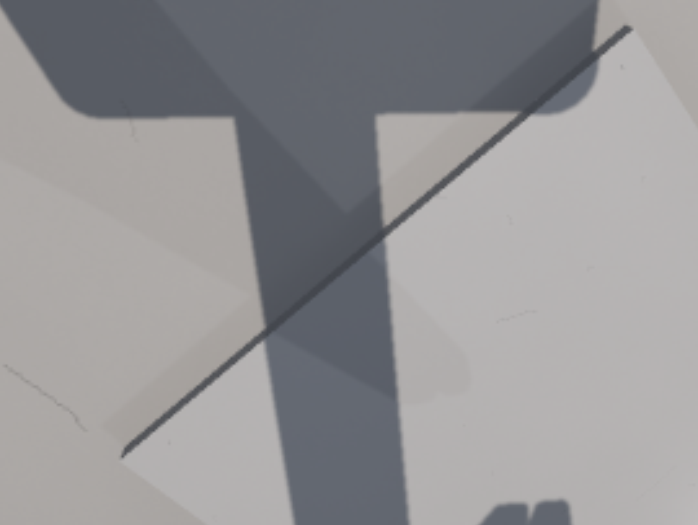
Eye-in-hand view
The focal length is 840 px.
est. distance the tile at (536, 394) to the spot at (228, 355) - 4.5 centimetres.
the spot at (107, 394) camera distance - 12.7 centimetres.
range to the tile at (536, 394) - 12.3 centimetres.
